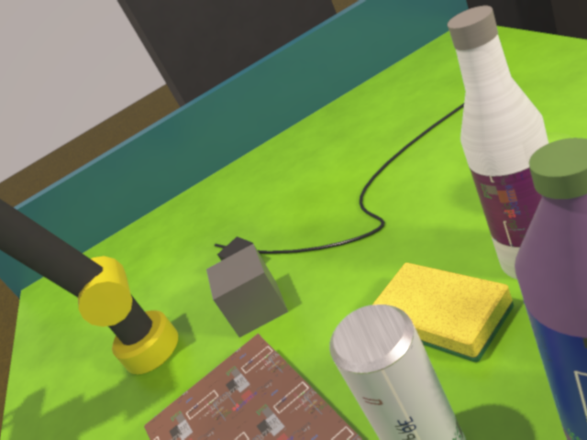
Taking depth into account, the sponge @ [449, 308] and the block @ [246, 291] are 20.2 cm apart.
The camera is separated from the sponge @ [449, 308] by 48.3 cm.
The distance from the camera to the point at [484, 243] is 56.4 cm.
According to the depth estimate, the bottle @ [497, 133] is 42.7 cm from the camera.
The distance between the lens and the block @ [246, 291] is 57.8 cm.
